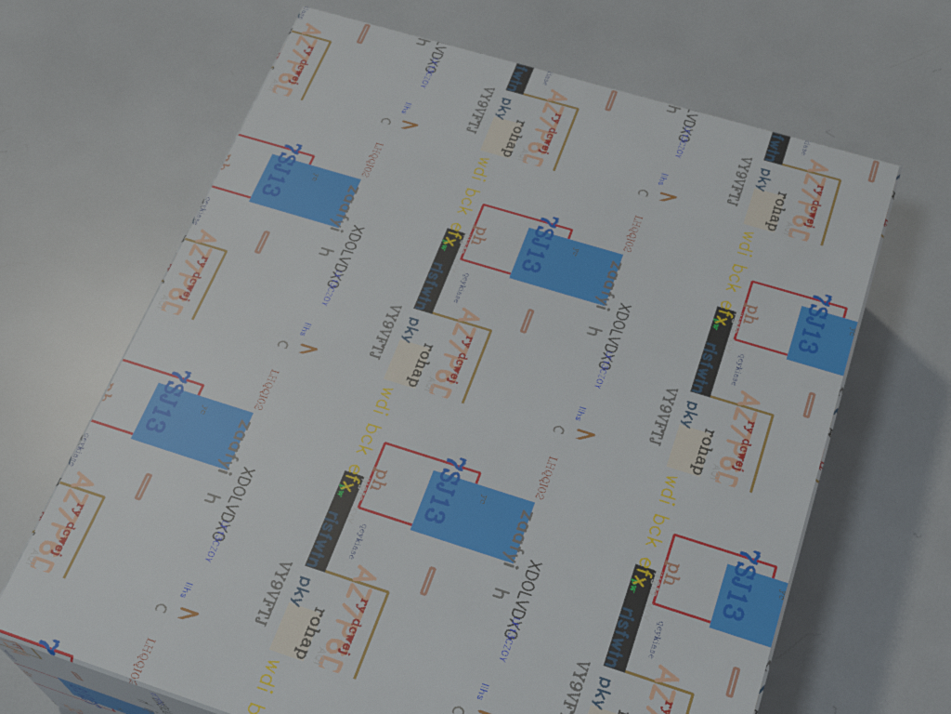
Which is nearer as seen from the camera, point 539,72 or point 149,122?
point 539,72

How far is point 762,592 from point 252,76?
0.238 meters

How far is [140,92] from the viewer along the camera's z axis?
465 mm

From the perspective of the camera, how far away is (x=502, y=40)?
0.472m

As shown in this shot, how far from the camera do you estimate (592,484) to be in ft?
1.096

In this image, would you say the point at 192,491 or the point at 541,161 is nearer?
the point at 192,491

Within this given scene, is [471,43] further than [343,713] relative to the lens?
Yes

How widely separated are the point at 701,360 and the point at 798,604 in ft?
0.260

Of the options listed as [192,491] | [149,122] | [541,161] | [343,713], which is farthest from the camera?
[149,122]

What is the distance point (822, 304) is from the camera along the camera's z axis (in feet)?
1.162

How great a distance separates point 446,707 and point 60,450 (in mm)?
152

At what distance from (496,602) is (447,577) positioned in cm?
1.2

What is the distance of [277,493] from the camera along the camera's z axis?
334 mm

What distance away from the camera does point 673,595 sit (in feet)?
1.056

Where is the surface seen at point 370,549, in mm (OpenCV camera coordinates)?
(-23, 42, 328)

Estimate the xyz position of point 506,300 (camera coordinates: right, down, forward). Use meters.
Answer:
(0.007, -0.013, 0.356)

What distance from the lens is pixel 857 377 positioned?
0.416 meters

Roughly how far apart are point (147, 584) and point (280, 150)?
115 millimetres

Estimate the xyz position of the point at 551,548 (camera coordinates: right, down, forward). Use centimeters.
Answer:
(1.6, 4.1, 32.7)

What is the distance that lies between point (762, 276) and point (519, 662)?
0.110 meters

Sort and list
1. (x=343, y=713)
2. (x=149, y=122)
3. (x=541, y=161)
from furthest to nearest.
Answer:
(x=149, y=122) → (x=541, y=161) → (x=343, y=713)

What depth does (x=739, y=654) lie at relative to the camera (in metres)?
0.316

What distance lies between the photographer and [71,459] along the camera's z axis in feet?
1.112
